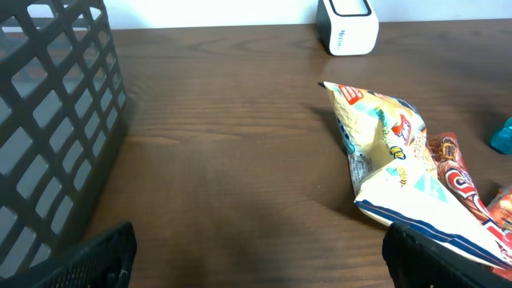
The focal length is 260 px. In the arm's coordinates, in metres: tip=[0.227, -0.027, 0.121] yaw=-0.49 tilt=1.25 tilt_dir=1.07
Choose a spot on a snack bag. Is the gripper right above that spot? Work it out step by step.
Snack bag: pixel (402, 195)
Where the gripper would land: below the image
Error right in the image: about 0.106 m
Error up in the image: about 0.061 m
Image right, in the arm's axes = (cos(yaw), sin(yaw)) = (cos(-0.49), sin(-0.49)) = (0.882, -0.471)
Image up, in the arm's axes = (-sin(yaw), cos(yaw)) = (0.471, 0.882)
Move = error right * image right + error up * image up = 0.106 * (0.882, -0.471) + 0.061 * (0.471, 0.882) = (0.122, 0.004) m
New position = tip + move = (0.227, -0.027) + (0.122, 0.004) = (0.349, -0.023) m
Distance to move = sqrt(0.122^2 + 0.004^2) = 0.122 m
Lined up (within 0.02 m)? 0.122 >= 0.02, so no
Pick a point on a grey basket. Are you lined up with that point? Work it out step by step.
Grey basket: pixel (62, 96)
Where the gripper would land: below the image
Error right in the image: about -0.133 m
Error up in the image: about 0.105 m
Image right, in the arm's axes = (cos(yaw), sin(yaw)) = (cos(-0.49), sin(-0.49)) = (0.882, -0.471)
Image up, in the arm's axes = (-sin(yaw), cos(yaw)) = (0.471, 0.882)
Move = error right * image right + error up * image up = -0.133 * (0.882, -0.471) + 0.105 * (0.471, 0.882) = (-0.068, 0.155) m
New position = tip + move = (0.227, -0.027) + (-0.068, 0.155) = (0.159, 0.128) m
Distance to move = sqrt((-0.068)^2 + 0.155^2) = 0.169 m
Lined up (within 0.02 m)? 0.169 >= 0.02, so no
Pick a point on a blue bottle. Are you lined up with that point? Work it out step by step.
Blue bottle: pixel (498, 138)
Where the gripper would land: below the image
Error right in the image: about 0.292 m
Error up in the image: about 0.181 m
Image right, in the arm's axes = (cos(yaw), sin(yaw)) = (cos(-0.49), sin(-0.49)) = (0.882, -0.471)
Image up, in the arm's axes = (-sin(yaw), cos(yaw)) = (0.471, 0.882)
Move = error right * image right + error up * image up = 0.292 * (0.882, -0.471) + 0.181 * (0.471, 0.882) = (0.343, 0.022) m
New position = tip + move = (0.227, -0.027) + (0.343, 0.022) = (0.570, -0.005) m
Distance to move = sqrt(0.343^2 + 0.022^2) = 0.344 m
Lined up (within 0.02 m)? 0.344 >= 0.02, so no
